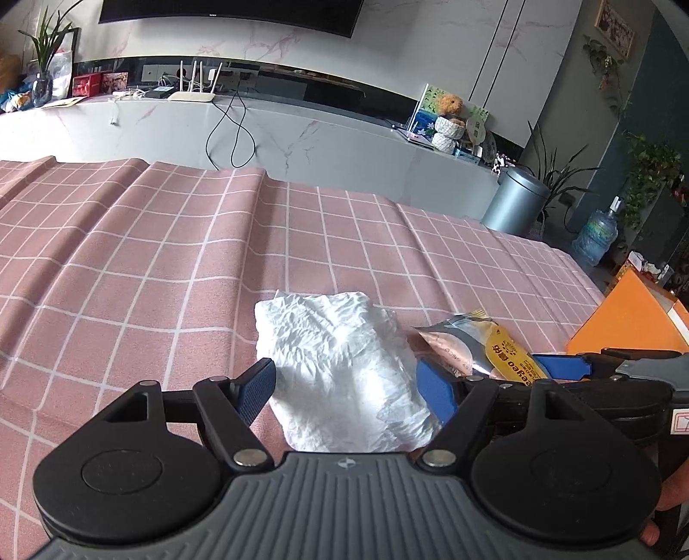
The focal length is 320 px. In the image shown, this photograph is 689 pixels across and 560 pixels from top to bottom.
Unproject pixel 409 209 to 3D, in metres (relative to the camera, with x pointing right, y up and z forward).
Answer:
(0.088, 0.110, 0.433)

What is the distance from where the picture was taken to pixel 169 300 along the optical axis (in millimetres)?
201

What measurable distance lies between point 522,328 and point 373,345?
21.0cm

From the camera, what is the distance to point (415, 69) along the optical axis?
4.174ft

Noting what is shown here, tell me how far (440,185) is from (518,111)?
732mm

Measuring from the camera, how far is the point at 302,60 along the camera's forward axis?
1196mm

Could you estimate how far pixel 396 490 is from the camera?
0.05 metres

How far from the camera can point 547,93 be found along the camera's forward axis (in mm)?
1353

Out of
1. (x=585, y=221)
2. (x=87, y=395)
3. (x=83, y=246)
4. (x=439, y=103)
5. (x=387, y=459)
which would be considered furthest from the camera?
(x=585, y=221)

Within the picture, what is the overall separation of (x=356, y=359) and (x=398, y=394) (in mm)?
30

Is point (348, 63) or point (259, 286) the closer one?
point (259, 286)

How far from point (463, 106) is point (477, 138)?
0.19 meters

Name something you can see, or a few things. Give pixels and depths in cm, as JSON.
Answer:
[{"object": "diaper", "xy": [340, 371], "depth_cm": 16.5}, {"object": "worktop", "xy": [129, 267], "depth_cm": 21.0}]

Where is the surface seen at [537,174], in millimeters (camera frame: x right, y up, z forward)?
(1234, 732, 1712)

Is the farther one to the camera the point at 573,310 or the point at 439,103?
the point at 439,103

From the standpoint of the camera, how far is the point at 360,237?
0.34 meters

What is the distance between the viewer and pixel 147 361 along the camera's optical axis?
6.36 inches

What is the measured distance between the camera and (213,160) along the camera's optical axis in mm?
1214
